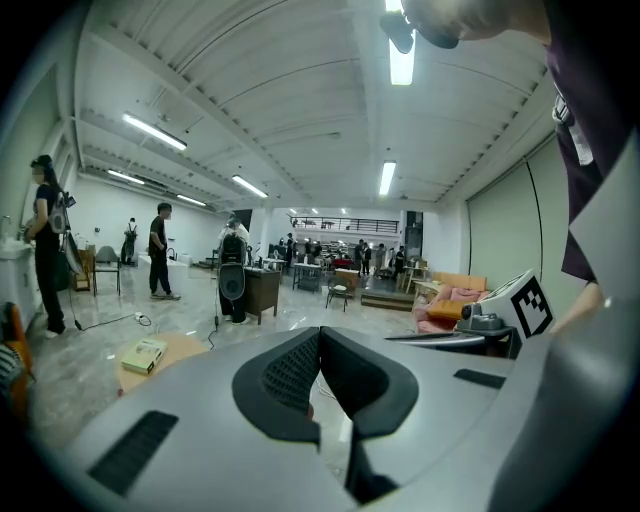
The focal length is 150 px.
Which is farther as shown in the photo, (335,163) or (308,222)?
(308,222)

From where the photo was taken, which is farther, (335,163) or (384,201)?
(384,201)

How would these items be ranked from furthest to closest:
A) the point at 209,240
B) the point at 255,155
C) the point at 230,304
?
the point at 209,240 → the point at 255,155 → the point at 230,304

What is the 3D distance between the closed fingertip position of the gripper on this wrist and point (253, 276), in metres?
2.120

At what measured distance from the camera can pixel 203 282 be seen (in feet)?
11.735

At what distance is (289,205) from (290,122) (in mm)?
3051

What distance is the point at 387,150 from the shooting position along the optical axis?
2.205 meters

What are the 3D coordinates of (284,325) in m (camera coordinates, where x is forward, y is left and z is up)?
(2.052, 0.502, -1.058)

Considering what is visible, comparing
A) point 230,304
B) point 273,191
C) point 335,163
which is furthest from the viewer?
point 273,191

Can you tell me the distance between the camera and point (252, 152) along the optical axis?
226.9cm

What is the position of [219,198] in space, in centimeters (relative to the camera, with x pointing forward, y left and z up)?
(485.2, 368.8, 202.9)

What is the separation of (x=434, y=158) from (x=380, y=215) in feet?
8.914

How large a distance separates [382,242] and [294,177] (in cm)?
337.9

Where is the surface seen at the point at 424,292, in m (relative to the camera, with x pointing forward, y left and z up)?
(2.847, -2.292, -0.860)

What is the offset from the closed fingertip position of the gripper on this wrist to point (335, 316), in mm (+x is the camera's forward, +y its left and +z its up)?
(2564, -298, -1126)

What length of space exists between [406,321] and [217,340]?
3114 mm

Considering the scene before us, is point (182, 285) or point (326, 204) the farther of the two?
point (326, 204)

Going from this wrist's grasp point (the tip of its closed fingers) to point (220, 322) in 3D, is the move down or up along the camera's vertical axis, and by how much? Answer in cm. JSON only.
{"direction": "down", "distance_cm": 91.3}

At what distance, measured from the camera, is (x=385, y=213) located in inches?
186.01

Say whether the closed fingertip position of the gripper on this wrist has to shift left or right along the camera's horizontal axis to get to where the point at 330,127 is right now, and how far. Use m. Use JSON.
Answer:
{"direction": "right", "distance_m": 0.164}

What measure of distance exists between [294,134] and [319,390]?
3.235 m

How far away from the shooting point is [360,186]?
3670mm

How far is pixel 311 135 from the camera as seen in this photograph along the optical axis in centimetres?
208.4

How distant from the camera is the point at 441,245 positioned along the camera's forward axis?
347.7 cm

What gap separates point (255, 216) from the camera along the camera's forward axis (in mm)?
5147

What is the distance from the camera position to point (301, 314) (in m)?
2.568

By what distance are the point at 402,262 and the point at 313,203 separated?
3.533 metres
